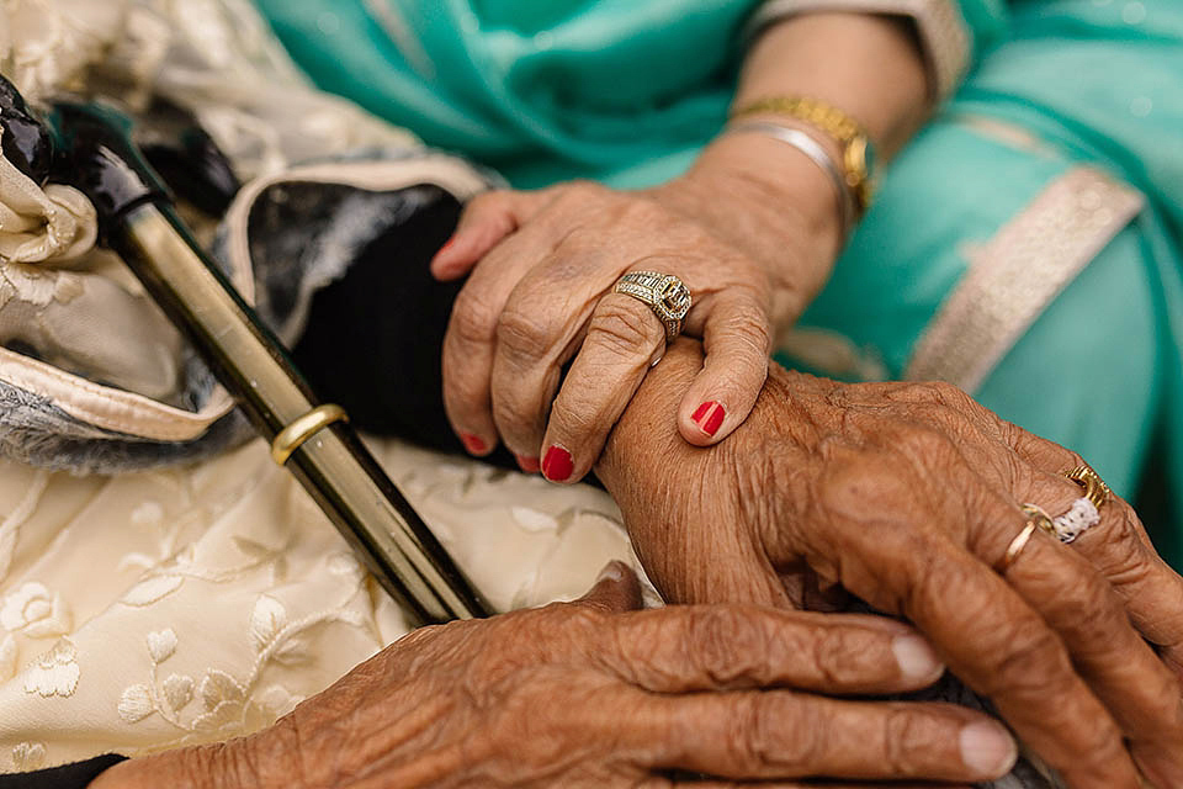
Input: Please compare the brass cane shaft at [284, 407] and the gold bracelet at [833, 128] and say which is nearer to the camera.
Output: Should be the brass cane shaft.
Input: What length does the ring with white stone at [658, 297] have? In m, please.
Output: close to 0.021m
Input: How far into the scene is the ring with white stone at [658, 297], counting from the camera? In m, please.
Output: Looks like 0.380m.
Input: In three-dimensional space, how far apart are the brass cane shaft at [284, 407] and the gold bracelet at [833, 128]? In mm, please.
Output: I'd say 236mm.
